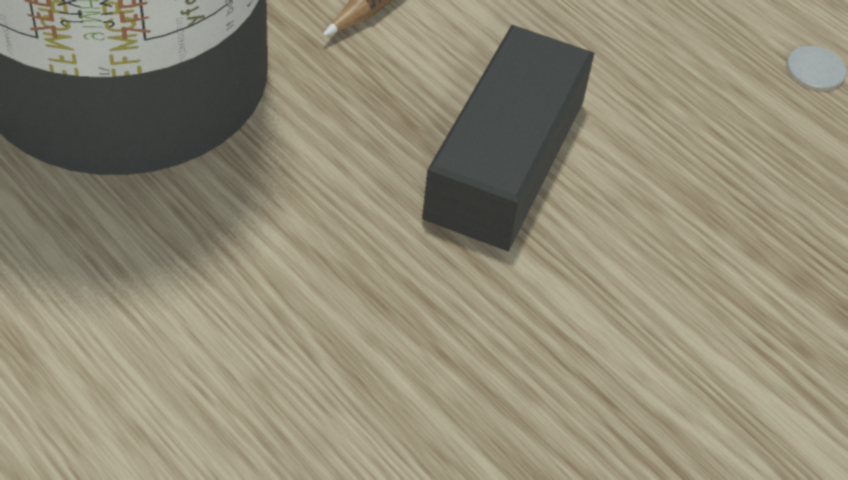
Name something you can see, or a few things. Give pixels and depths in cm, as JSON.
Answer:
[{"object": "coin", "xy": [816, 68], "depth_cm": 44.5}]

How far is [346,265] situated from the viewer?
384 mm

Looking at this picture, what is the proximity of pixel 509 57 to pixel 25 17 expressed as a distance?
0.451ft

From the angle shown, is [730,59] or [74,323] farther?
[730,59]

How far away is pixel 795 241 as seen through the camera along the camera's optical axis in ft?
1.317

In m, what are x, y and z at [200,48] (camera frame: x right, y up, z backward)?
(-0.061, 0.052, -0.374)

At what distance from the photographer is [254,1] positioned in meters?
0.387

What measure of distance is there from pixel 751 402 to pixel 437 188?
10.2 centimetres

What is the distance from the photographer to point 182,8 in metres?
0.359

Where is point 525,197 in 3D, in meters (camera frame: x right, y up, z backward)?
(0.028, 0.012, -0.382)

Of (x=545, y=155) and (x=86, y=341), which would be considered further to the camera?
(x=545, y=155)

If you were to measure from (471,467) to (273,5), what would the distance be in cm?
17.8

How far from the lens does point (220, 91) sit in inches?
15.46

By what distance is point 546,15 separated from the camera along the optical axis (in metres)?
0.454

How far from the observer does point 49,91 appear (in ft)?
1.227

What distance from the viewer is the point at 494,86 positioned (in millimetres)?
398

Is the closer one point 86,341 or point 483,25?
point 86,341

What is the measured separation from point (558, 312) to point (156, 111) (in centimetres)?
12.4
